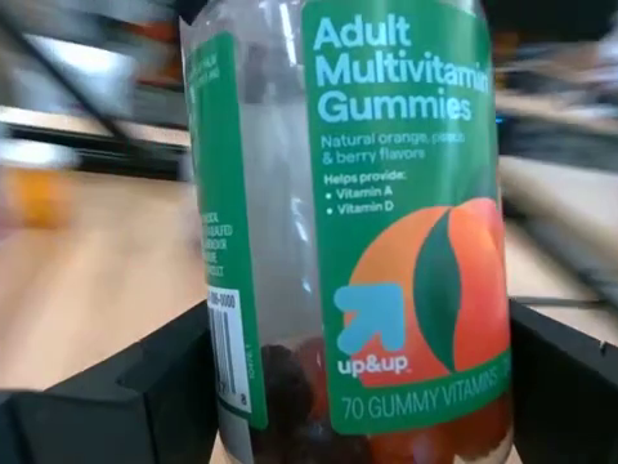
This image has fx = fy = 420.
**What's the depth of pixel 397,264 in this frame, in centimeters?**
6.3

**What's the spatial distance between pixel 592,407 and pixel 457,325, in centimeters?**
2.4

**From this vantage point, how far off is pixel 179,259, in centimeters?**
37.2

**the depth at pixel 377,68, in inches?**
2.5

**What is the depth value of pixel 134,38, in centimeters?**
249.5

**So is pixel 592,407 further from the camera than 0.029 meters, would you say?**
yes

